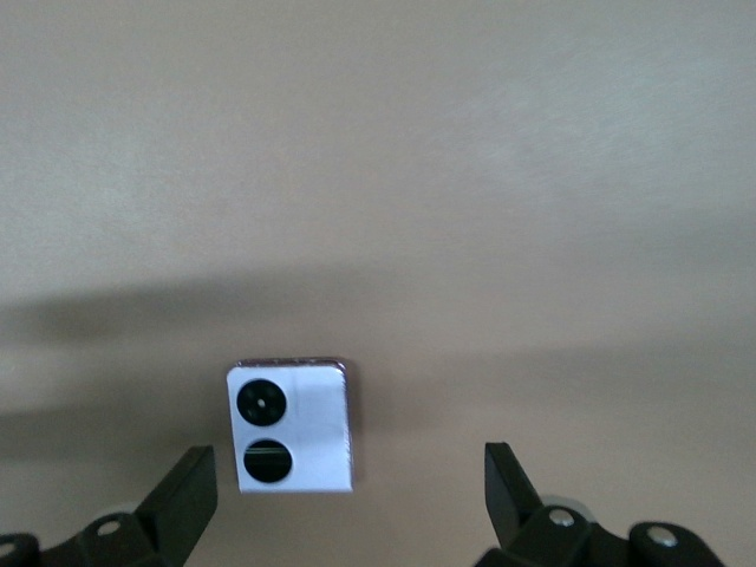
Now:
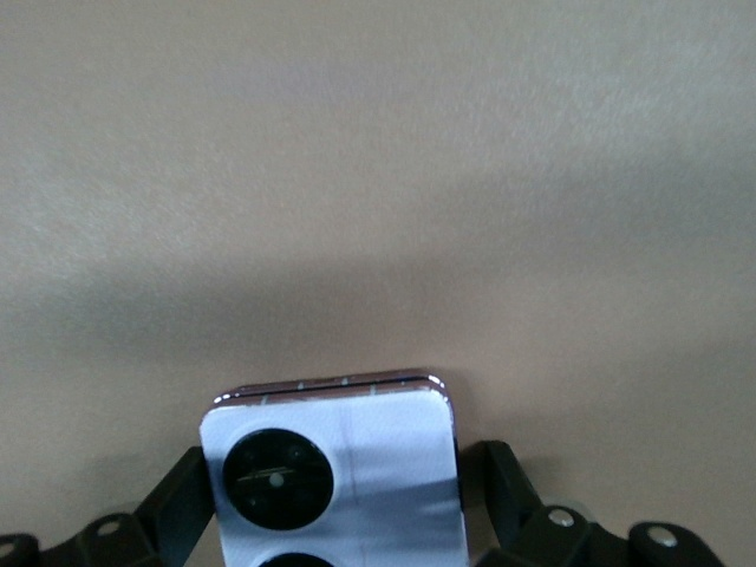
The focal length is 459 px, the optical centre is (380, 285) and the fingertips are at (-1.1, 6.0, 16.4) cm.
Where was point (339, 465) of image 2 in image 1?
[289, 397]
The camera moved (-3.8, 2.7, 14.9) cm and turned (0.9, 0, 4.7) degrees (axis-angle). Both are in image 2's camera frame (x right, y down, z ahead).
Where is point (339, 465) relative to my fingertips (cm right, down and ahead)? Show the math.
In image 1: (289, 397)
Lens distortion: small
Corrected for the turn = (289, 397) rotated by (-0.9, 0, -4.7) degrees = (298, 412)
Shift in y = 412 - 465 = -53 px
Pixels from centre = 412 - 285 = 127 px
Depth = (focal length * move down - pixels from centre * move ahead) / shift = (459 * 2.7 - 127 * 14.9) / (-53) = (1239.3 - 1892.3) / (-53) = -653 / (-53) = 12.3 cm
Right of the camera = (x - centre x) * depth / focal length = (339 - 380) * 12.3 / 459 = -1.1 cm
Down from the camera = (y - centre y) * depth / focal length = (465 - 285) * 12.3 / 459 = 4.8 cm
Offset = (right, down, depth) - fingertips = (-1.1, 4.8, 12.3) - (-1.1, 6.0, 16.4) = (0.0, -1.2, -4.1) cm
Between the fingers? maybe
